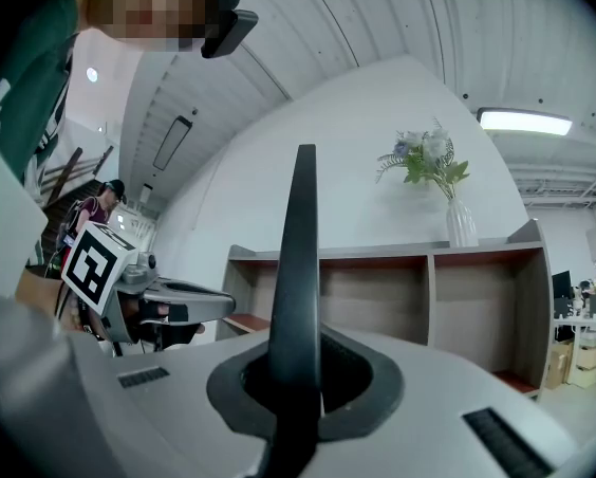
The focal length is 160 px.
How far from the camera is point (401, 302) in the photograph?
0.35 meters

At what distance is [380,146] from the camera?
1.813 ft

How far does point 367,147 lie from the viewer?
590 millimetres

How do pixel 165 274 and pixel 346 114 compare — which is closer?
pixel 346 114

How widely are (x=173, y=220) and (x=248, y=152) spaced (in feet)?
5.56

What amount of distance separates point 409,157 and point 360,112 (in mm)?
633

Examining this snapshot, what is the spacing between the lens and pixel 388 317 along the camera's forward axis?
1.181 ft

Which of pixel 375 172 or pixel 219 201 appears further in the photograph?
pixel 219 201

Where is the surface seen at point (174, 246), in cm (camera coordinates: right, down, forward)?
(-141.5, 8.7, 160.4)

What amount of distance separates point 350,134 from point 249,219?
0.68 metres

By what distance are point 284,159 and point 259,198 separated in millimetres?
280

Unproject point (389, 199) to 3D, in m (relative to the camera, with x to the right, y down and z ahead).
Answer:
(0.298, -0.132, 0.470)

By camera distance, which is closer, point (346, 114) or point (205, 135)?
point (346, 114)

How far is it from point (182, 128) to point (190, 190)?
0.87 m

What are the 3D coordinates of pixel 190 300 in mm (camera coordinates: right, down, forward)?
(-114, 65, 147)

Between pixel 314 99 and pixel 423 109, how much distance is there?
0.86 meters

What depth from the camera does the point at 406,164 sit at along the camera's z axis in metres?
0.32

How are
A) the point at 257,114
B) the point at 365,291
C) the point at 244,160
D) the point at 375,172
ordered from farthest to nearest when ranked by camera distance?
the point at 257,114 > the point at 244,160 > the point at 375,172 > the point at 365,291

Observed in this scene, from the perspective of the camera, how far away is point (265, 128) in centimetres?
128.8

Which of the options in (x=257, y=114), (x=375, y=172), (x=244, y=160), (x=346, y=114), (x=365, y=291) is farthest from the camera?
(x=257, y=114)

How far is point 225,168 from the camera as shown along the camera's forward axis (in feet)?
4.74

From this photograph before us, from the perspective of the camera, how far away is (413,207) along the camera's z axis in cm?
41.7

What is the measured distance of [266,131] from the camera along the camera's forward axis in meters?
1.24
